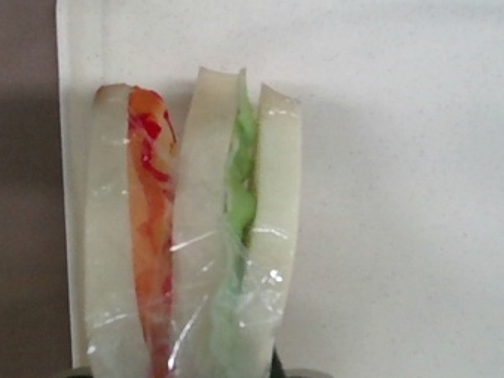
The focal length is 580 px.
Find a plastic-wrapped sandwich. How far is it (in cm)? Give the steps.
Position in the image: (191, 223)
Endpoints: (85, 284), (287, 294)
Size in the image = √((287 − 85)² + (294 − 284)²) = 202 px
True size ≈ 4.3 cm
Distance from the camera = focal length × true size / size in the image = 580 × 4.3 / 202 = 12.3 cm
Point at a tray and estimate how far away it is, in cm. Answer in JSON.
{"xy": [498, 64], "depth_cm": 17.7}
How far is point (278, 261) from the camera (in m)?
0.12
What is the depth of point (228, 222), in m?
0.13
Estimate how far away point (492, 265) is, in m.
0.19
